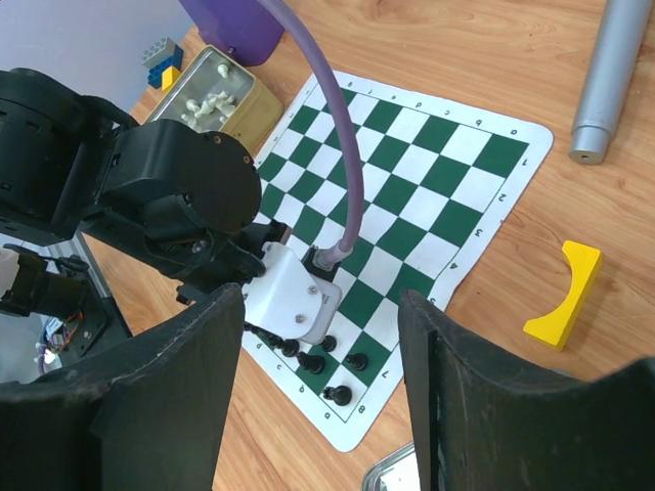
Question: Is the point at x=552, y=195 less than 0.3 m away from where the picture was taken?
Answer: No

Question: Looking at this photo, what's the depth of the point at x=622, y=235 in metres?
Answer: 0.319 m

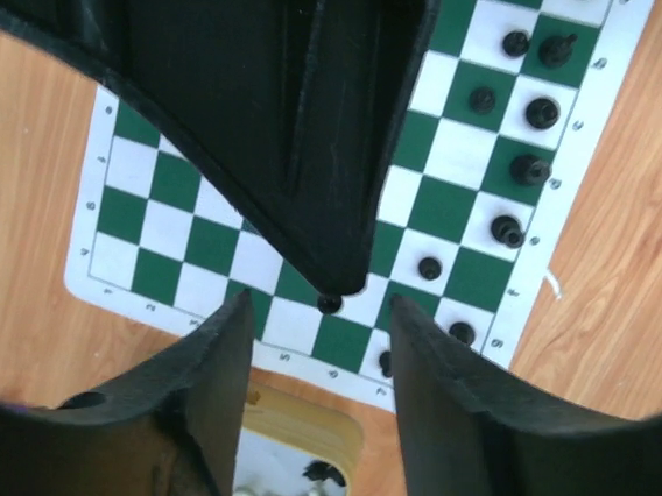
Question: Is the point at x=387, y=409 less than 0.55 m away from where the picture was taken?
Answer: Yes

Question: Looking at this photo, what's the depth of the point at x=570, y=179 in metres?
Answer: 0.312 m

